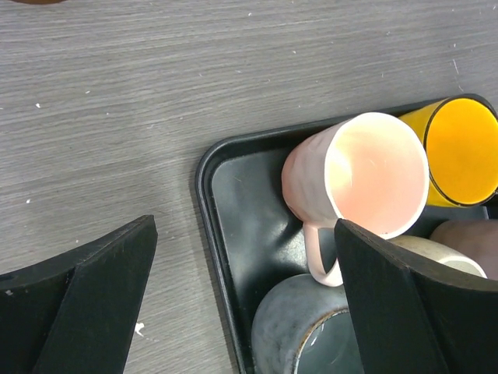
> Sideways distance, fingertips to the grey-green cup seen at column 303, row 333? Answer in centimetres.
3.6 centimetres right
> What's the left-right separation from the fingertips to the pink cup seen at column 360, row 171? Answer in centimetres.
10.4 centimetres right
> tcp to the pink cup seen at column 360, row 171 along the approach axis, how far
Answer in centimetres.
About 10.7 centimetres
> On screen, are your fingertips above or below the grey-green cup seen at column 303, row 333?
Above
